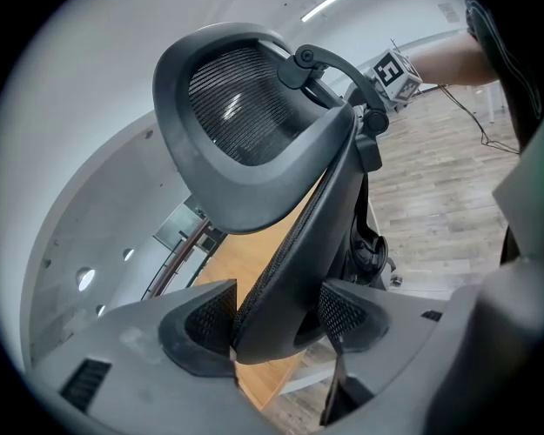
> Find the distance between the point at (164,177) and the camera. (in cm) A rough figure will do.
403 centimetres
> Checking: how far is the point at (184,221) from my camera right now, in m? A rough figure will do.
5.60 metres
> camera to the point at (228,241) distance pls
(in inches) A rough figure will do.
41 inches
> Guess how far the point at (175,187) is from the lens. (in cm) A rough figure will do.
473 centimetres
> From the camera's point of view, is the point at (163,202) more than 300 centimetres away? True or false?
True
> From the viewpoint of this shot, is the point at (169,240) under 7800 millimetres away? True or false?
True
